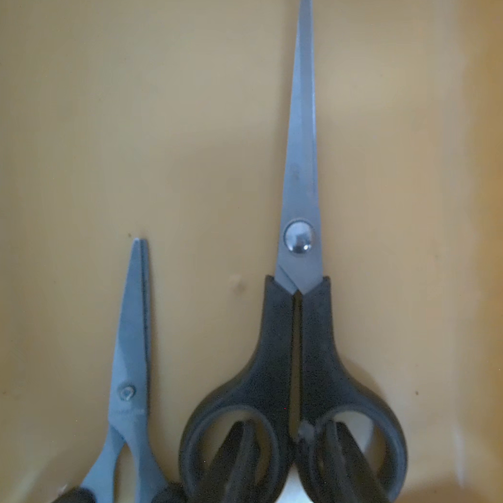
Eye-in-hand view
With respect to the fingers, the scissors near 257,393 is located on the left.
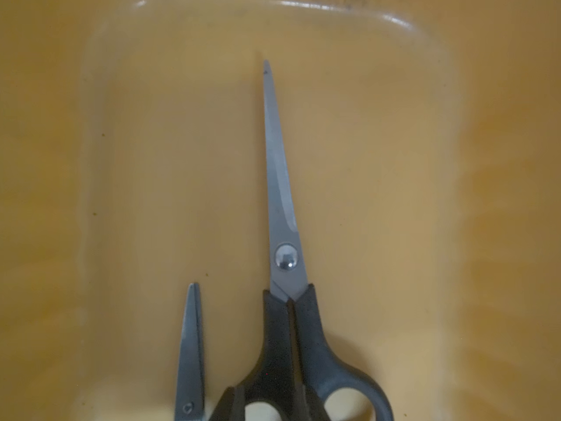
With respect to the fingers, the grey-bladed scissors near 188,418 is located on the left.
